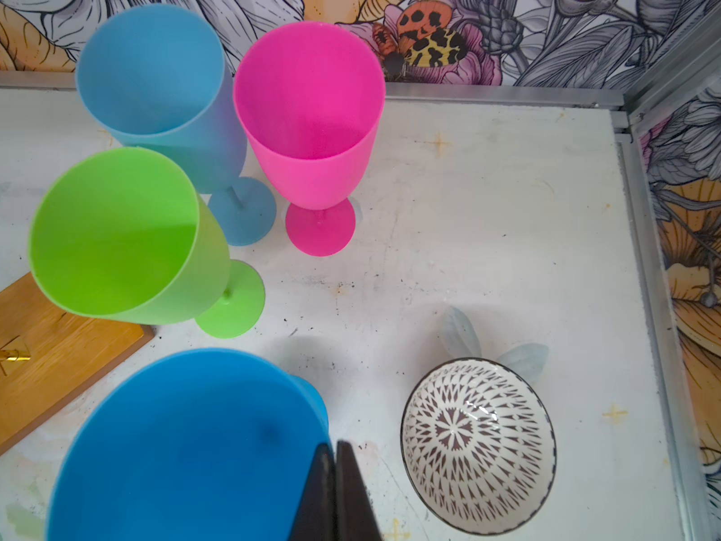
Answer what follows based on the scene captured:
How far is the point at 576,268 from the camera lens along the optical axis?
1.103ft

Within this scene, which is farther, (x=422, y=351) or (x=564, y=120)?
(x=564, y=120)

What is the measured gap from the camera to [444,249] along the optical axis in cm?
32.9

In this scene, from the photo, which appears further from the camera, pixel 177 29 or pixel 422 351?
pixel 422 351

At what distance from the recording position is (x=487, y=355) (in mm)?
304

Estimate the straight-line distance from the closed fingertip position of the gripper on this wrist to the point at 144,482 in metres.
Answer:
0.07

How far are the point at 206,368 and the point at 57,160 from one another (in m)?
0.39

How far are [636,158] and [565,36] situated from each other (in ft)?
0.54

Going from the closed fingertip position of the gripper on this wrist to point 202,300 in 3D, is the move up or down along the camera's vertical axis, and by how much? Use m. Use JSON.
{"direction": "up", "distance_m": 0.039}

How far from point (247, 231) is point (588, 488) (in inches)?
15.50

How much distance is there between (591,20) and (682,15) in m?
0.08

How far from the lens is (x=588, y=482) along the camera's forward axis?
0.28 metres

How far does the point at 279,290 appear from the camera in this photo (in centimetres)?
30.2

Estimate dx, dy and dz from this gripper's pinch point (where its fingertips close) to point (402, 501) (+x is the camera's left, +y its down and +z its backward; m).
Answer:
(-0.046, 0.137, -0.173)

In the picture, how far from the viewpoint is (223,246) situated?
17.9 cm

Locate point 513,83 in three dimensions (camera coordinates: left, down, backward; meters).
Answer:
(-0.189, -0.220, -0.414)

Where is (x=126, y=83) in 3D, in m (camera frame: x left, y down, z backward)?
(0.147, -0.110, -0.183)

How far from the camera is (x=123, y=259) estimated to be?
17.8 centimetres

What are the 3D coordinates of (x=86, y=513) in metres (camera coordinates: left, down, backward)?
(0.081, 0.067, -0.079)

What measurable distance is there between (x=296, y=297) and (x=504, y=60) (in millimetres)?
354

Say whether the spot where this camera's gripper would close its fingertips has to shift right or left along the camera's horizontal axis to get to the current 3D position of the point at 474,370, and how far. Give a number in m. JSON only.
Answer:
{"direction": "right", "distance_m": 0.102}

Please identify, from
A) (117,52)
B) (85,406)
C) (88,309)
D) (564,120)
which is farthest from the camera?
(564,120)

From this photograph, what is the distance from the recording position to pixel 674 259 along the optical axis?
389 mm

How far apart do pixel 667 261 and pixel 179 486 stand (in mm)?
529

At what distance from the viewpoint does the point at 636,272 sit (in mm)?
341

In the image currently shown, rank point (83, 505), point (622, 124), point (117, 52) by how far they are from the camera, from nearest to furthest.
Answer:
point (83, 505) → point (117, 52) → point (622, 124)

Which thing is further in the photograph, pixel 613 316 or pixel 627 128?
pixel 627 128
